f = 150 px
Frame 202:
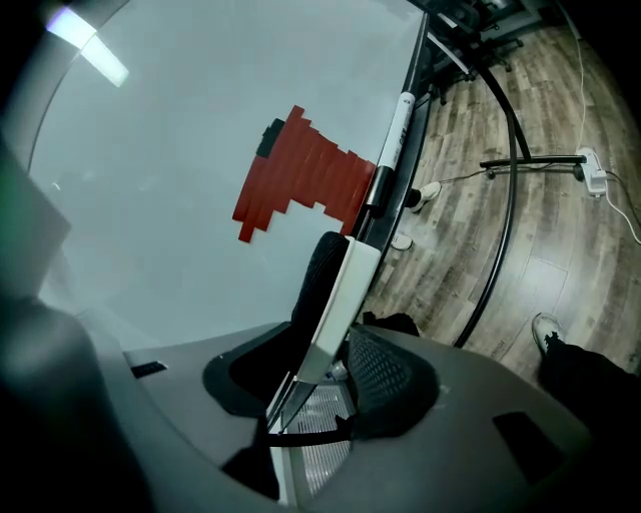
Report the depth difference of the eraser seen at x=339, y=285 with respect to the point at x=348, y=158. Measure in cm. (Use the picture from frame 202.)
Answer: That's about -3.0cm.
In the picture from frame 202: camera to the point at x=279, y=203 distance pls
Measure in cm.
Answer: About 11.4cm from the camera.
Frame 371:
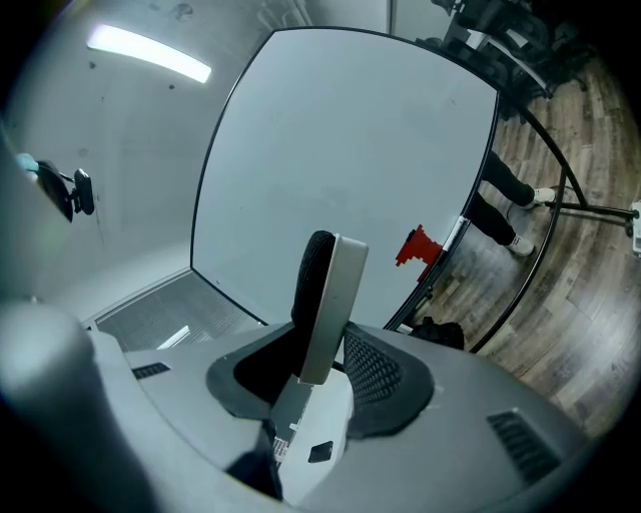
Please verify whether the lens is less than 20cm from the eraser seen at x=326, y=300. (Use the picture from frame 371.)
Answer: Yes
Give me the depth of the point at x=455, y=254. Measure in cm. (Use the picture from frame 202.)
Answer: I'd say 59.1cm.
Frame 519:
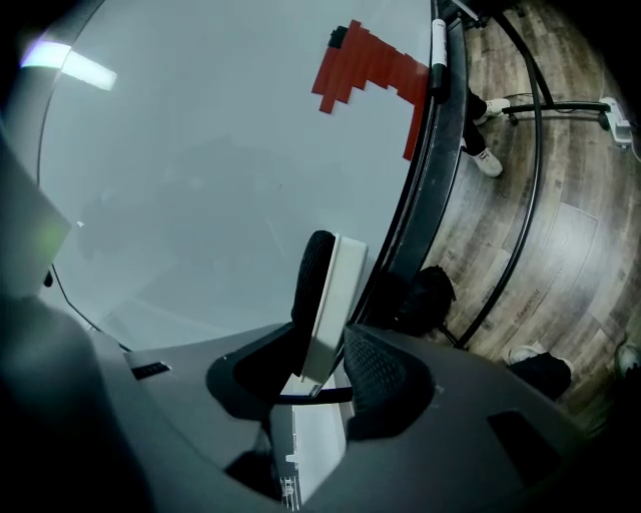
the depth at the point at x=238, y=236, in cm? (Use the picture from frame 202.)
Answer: 11.2cm.
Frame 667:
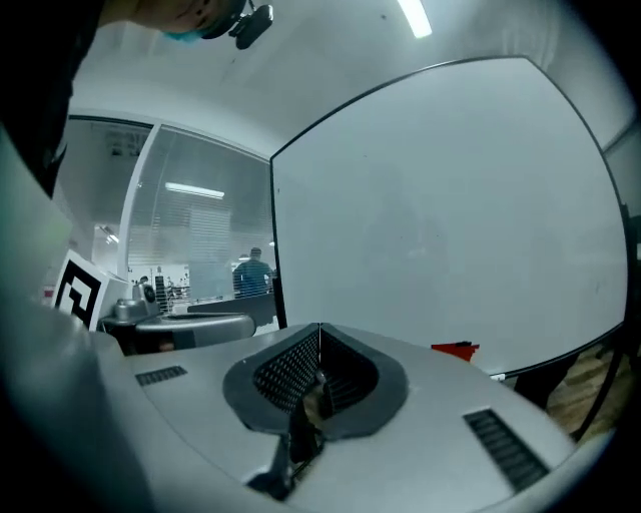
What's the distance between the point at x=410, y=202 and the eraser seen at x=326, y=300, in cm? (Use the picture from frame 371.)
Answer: That's roughly 33.5cm.
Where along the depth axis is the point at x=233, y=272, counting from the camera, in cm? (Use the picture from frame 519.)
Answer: Roughly 12.2cm from the viewpoint.
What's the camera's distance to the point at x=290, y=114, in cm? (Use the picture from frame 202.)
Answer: Estimated at 9.9cm.
